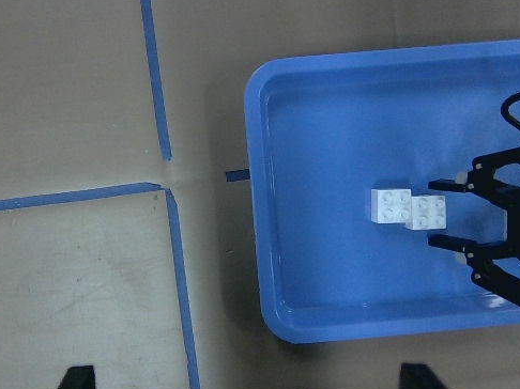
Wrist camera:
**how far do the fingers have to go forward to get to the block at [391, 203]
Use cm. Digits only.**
31.5

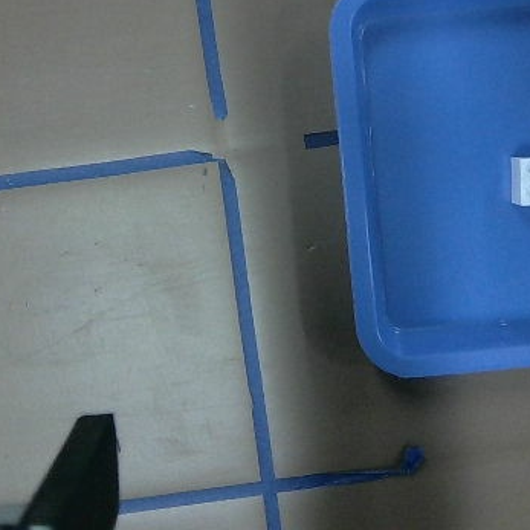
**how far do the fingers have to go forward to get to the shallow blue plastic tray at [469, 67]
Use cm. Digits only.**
34.2

